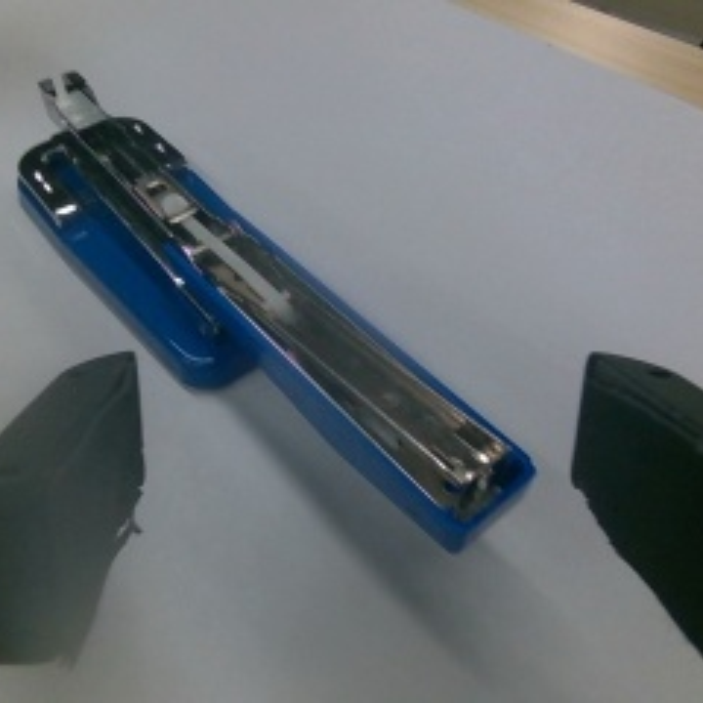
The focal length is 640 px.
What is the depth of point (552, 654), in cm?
13.8
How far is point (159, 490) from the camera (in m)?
0.167
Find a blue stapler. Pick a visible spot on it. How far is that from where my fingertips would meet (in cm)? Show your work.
Where the fingertips would meet: at (351, 387), depth ≈ 11.2 cm
Blue stapler: at (221, 303), depth ≈ 17.0 cm
Ahead = object depth - fingertip depth = 17.0 - 11.2 = 5.8 cm
Right of the fingertips ≈ -3.0 cm
Down from the fingertips ≈ -1.9 cm
Total distance = sqrt(ahead^2 + right^2 + down^2) = sqrt(5.8^2 + (-3.0)^2 + (-1.9)^2) = 6.8 cm
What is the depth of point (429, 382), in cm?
14.1
